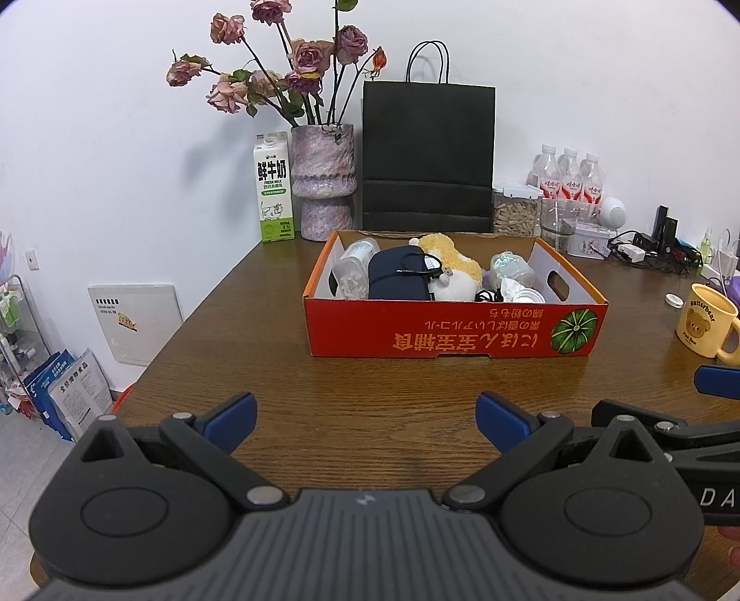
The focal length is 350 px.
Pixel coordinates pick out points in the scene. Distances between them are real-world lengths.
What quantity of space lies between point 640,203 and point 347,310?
0.875 metres

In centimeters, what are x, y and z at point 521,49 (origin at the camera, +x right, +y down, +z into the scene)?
(34.0, -57.4, 54.3)

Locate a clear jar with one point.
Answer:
(354, 268)

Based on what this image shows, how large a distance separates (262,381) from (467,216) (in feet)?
1.659

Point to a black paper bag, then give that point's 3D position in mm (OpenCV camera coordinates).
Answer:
(428, 157), at (115, -287, 601)

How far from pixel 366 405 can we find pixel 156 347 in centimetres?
101.8

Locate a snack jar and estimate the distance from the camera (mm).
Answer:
[516, 211], 634 mm

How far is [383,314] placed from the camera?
327mm

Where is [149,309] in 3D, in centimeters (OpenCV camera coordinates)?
(-69.4, -0.1, 94.6)

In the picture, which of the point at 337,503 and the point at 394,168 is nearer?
the point at 337,503

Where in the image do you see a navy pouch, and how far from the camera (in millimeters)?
(398, 278), 386 millimeters

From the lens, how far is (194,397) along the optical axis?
30.5cm

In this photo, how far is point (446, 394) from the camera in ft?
1.019

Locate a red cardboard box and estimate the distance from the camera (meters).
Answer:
(444, 328), 0.332 meters

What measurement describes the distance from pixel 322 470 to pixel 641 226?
97.8 cm

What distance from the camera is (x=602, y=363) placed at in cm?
33.2

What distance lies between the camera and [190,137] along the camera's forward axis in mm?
699

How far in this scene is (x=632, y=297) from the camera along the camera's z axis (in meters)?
0.475

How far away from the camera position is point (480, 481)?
0.063 meters

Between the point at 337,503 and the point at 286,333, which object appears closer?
the point at 337,503

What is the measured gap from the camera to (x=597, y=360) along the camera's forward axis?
338mm

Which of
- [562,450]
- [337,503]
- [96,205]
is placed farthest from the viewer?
[96,205]

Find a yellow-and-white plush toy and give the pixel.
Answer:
(451, 266)
